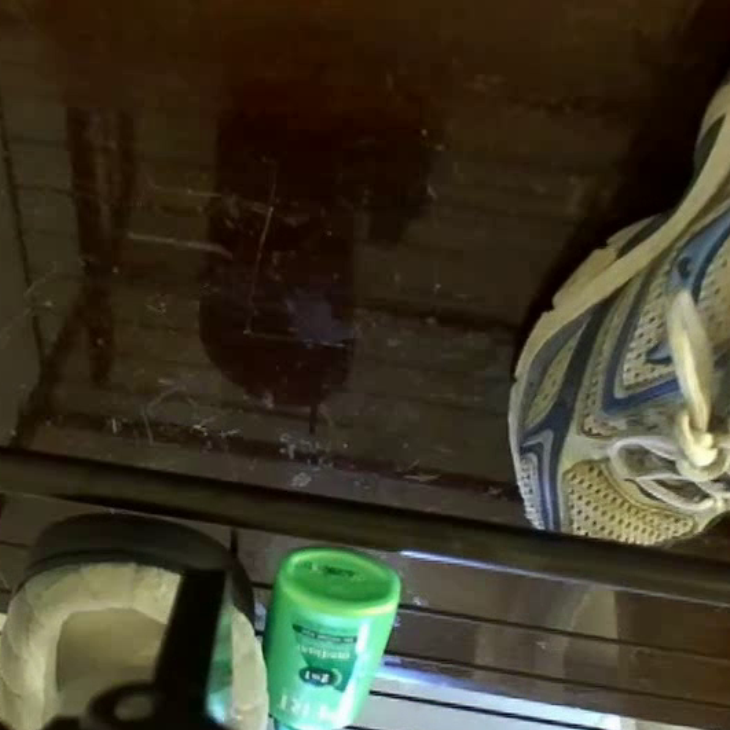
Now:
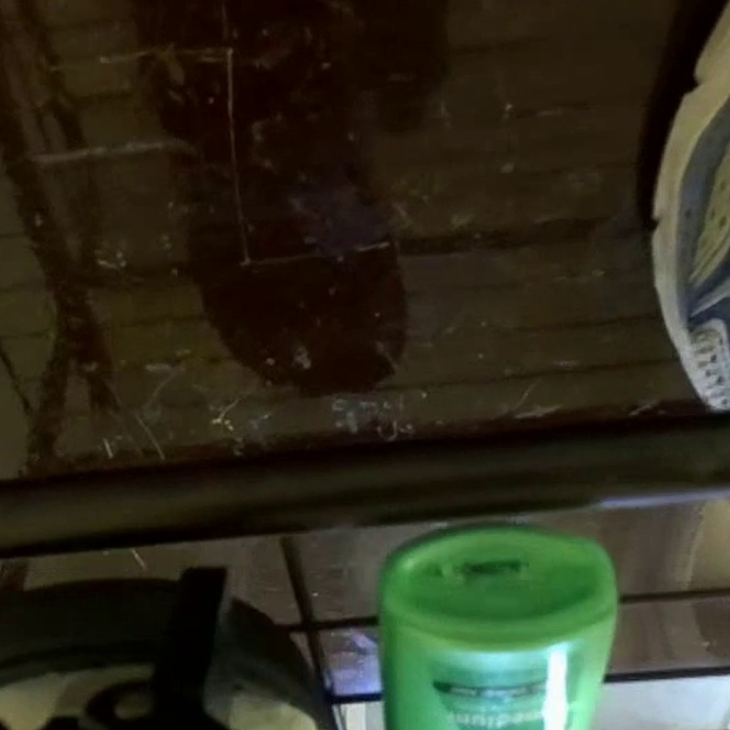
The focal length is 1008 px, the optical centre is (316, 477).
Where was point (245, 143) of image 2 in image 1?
[265, 261]
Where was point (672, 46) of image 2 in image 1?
[552, 270]
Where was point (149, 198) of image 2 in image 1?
[192, 276]
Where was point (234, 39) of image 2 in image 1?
[275, 203]
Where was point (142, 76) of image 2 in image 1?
[210, 207]
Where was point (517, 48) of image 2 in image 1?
[450, 254]
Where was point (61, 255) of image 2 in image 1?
[122, 293]
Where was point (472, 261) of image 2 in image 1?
[396, 370]
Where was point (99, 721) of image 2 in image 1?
on the gripper
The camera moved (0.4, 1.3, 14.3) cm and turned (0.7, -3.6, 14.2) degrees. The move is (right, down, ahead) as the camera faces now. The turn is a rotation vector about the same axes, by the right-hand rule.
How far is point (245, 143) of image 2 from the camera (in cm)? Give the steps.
In image 1: (265, 261)
Lens distortion: small
Corrected for the turn = (265, 261) rotated by (-0.7, 3.6, -14.2) degrees = (278, 286)
Parallax in y = 286 − 143 = 143 px
Pixels from centre = 286 − 477 = -191 px
Depth = (focal length × move down − pixels from centre × move ahead) / parallax = (1008 × 1.3 − (-191) × 14.3) / 143 = (1310.4 − (-2731.3)) / 143 = 4041.7 / 143 = 28.3 cm
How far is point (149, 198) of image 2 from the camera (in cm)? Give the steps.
In image 1: (192, 276)
Lens distortion: small
Corrected for the turn = (192, 276) rotated by (-0.7, 3.6, -14.2) degrees = (212, 318)
Parallax in y = 318 − 198 = 120 px
Pixels from centre = 318 − 477 = -159 px
Depth = (focal length × move down − pixels from centre × move ahead) / parallax = (1008 × 1.3 − (-159) × 14.3) / 120 = (1310.4 − (-2273.7)) / 120 = 3584.1 / 120 = 29.9 cm
